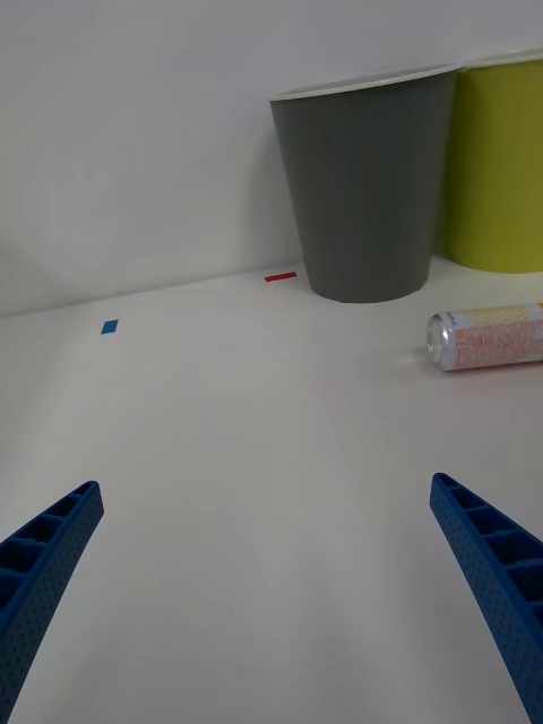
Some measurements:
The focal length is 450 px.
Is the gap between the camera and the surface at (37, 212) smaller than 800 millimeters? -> Yes.
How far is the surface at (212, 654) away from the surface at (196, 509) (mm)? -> 99 millimeters.
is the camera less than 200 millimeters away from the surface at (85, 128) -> No.
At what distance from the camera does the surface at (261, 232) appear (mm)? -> 646 millimeters.
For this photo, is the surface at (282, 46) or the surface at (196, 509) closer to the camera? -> The surface at (196, 509).
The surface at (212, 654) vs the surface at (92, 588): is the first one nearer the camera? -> Yes.
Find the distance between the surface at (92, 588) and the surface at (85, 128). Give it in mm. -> 528 millimeters.
